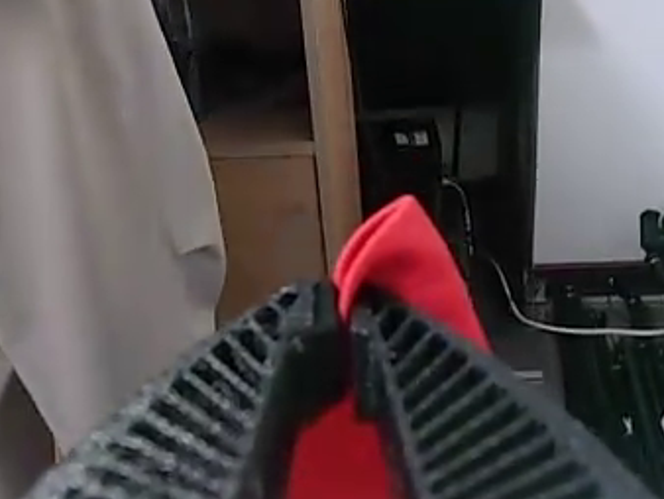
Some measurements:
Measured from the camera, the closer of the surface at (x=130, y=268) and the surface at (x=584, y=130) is the surface at (x=130, y=268).
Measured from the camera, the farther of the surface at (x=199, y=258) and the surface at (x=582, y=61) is the surface at (x=582, y=61).
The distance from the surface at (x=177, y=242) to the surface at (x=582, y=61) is 23.1in.
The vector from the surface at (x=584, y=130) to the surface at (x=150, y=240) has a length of 24.8in.
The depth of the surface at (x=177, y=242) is 25.8in.
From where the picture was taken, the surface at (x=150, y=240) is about 25.0in away.
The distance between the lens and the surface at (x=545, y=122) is 42.1in.
